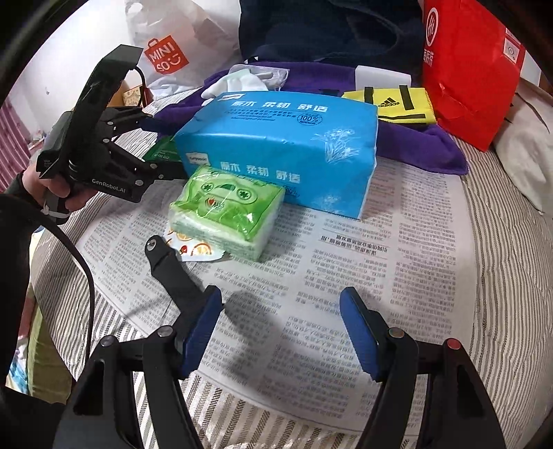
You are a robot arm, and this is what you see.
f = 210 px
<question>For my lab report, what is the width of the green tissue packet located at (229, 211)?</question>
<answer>5 cm</answer>
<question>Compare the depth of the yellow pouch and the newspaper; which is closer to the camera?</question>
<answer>the newspaper</answer>
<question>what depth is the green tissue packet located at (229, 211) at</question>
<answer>13 cm</answer>
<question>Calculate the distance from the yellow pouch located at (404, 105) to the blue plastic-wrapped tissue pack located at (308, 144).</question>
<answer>16 cm</answer>
